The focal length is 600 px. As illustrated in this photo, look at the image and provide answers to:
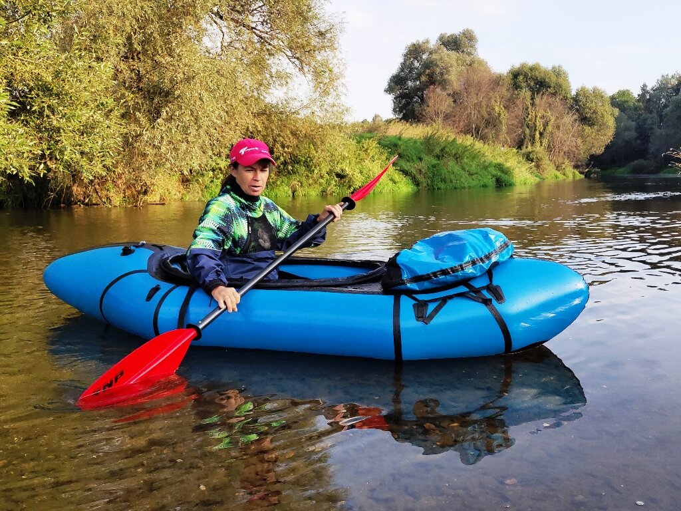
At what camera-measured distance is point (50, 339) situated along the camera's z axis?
3773 millimetres

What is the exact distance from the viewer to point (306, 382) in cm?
306

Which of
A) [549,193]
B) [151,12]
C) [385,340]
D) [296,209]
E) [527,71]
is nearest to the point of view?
[385,340]

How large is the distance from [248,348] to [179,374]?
1.58ft

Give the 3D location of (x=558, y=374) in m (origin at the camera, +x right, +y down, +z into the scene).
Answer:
(1.13, 0.62, 3.09)

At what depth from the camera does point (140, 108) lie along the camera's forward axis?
36.0ft

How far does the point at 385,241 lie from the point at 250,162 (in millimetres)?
4509

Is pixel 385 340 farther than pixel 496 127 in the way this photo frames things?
No

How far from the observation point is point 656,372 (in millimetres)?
3008

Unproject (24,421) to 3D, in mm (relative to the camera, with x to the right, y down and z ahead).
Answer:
(-1350, 708, 2543)

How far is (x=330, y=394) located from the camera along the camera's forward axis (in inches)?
114

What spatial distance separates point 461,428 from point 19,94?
742 cm

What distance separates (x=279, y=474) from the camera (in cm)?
211

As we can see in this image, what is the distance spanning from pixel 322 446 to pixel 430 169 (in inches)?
779

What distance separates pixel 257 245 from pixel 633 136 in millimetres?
44098

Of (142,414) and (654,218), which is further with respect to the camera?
(654,218)

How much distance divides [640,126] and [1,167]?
44.7 metres

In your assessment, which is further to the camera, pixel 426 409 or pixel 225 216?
pixel 225 216

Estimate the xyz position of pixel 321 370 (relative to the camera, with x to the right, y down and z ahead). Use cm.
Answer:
(-10, 63, 325)

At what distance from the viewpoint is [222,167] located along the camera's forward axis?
1539 cm

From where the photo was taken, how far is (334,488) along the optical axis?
6.62 ft

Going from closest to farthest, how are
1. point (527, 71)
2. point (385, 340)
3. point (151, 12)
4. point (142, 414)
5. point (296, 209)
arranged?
point (142, 414)
point (385, 340)
point (151, 12)
point (296, 209)
point (527, 71)

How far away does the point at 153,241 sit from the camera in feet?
25.4
